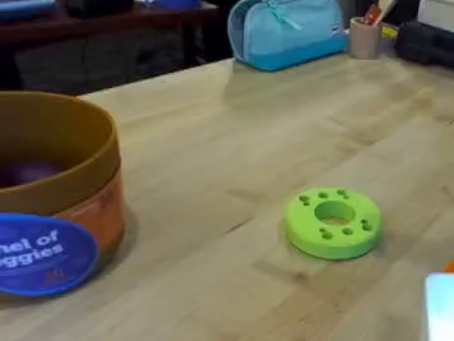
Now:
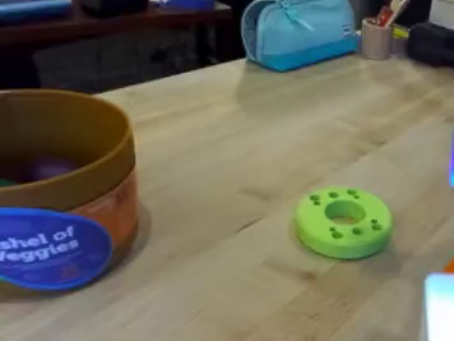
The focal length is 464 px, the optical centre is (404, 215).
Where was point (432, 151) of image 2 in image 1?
[422, 150]
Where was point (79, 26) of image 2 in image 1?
[63, 26]
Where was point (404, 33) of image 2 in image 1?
[393, 32]
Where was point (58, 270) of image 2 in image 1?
[41, 275]
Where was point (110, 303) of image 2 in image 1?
[96, 308]
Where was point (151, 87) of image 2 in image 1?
[136, 88]
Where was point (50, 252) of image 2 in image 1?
[34, 257]
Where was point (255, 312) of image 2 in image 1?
[245, 314]
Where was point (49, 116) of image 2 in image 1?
[31, 119]
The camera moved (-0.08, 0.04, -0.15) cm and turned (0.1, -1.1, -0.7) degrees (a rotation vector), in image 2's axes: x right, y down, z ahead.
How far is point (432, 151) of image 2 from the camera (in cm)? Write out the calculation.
Match in image 1: (422, 150)
Lens distortion: small
Without the rotation = (422, 150) rotated by (-0.1, 1.1, 0.7) degrees = (432, 151)
Shift in x = 432 − 432 = 0 px, too small to triangulate
Estimated depth ≈ 59.8 cm
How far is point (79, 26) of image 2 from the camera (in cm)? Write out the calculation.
Match in image 1: (63, 26)
Lens distortion: small
Without the rotation = (63, 26) rotated by (-0.1, 1.1, 0.7) degrees = (79, 25)
Shift in y = 25 − 26 = -1 px, too small to triangulate
Estimated depth ≈ 99.6 cm
